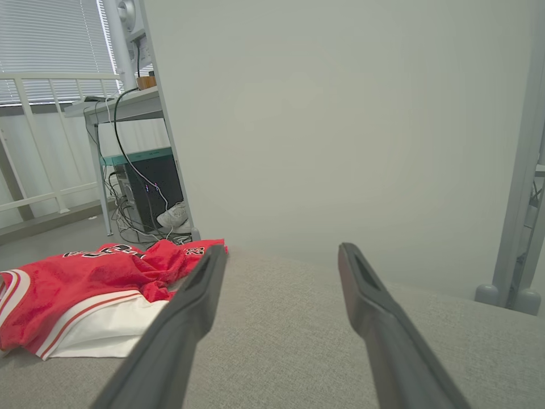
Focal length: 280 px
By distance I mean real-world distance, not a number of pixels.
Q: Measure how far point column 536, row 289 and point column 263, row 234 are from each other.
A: 26.2 in
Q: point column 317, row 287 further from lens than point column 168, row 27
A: No
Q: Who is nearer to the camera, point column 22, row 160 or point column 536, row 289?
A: Point column 536, row 289
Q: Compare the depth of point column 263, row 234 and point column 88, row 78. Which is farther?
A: Point column 88, row 78
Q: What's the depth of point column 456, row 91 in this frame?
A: 19.7 in
